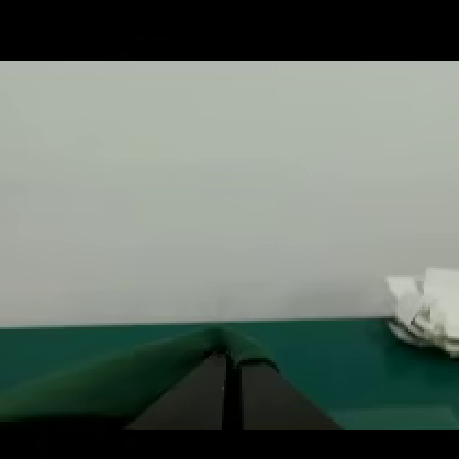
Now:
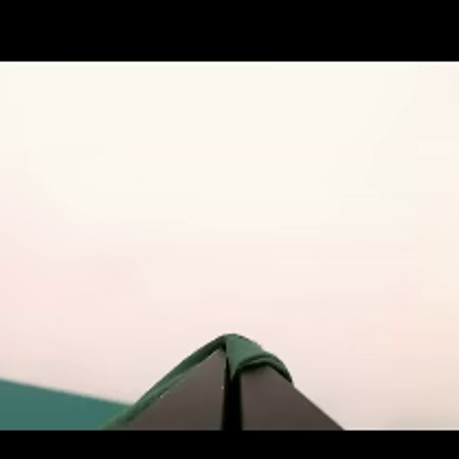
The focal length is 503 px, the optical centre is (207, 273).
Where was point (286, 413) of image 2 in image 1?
on the gripper
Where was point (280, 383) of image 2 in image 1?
on the gripper
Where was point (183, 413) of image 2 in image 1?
on the gripper
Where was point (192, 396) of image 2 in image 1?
on the gripper
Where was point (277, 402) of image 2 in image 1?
on the gripper
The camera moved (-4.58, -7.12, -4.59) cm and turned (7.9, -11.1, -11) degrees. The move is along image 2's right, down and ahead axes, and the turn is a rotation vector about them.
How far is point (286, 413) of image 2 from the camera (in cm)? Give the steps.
Same point in image 1: it moves with the camera, so can't triangulate
Depth ≈ 11.4 cm
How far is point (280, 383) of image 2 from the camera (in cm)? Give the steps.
Same point in image 1: it moves with the camera, so can't triangulate
Depth ≈ 13.0 cm
